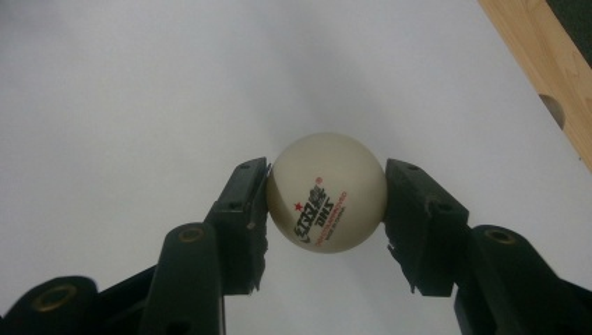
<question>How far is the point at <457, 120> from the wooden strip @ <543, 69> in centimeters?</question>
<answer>14</answer>
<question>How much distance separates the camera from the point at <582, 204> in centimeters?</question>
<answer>30</answer>
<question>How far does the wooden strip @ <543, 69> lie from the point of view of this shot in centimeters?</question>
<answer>33</answer>
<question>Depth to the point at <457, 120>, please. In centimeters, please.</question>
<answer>29</answer>
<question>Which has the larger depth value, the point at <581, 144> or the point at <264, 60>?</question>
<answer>point at <581, 144></answer>
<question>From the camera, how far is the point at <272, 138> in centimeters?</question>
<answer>27</answer>
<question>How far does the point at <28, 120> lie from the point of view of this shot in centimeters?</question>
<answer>24</answer>
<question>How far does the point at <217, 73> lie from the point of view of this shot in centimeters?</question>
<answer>27</answer>
